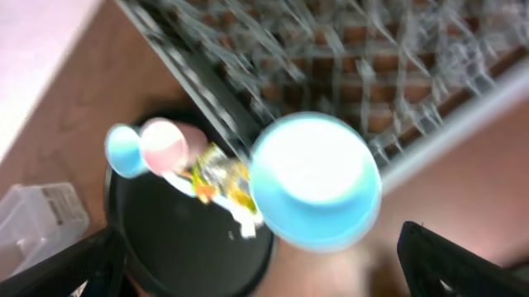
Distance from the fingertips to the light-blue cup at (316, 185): 201mm.
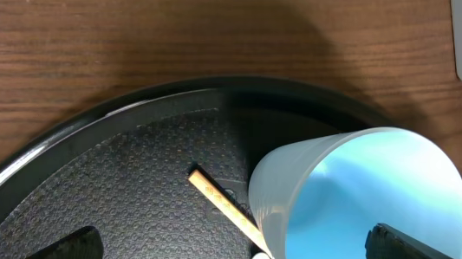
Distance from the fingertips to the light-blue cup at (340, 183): 90mm.
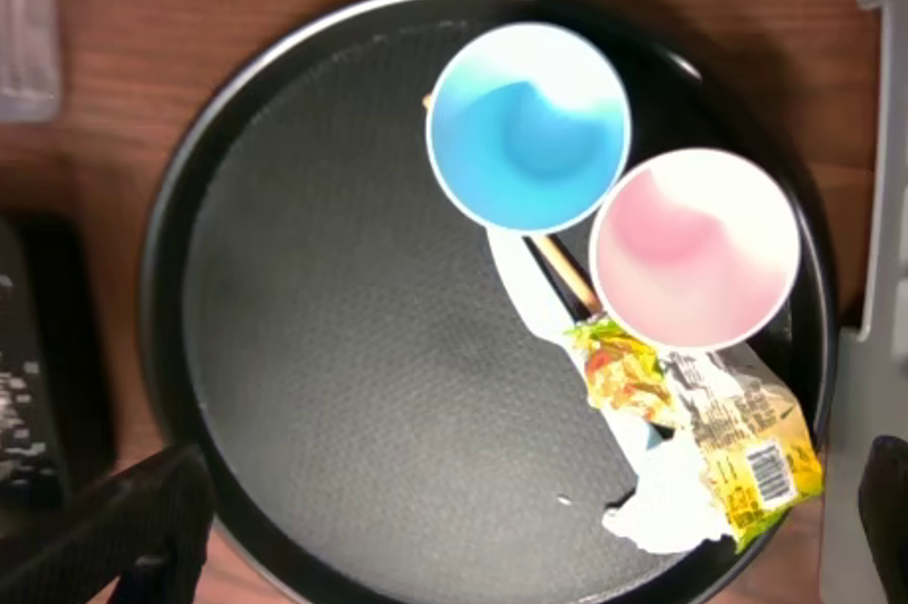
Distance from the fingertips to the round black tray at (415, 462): 282mm.
